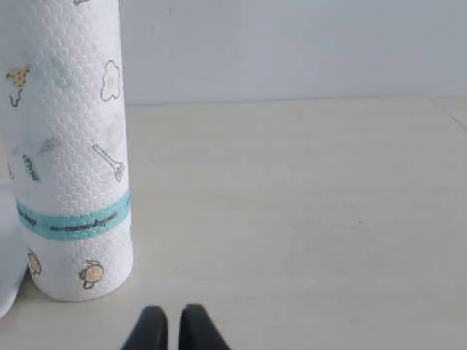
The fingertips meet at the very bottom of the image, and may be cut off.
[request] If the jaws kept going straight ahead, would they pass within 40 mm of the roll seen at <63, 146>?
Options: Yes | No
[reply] No
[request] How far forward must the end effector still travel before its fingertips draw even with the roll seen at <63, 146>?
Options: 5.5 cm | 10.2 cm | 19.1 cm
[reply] 19.1 cm
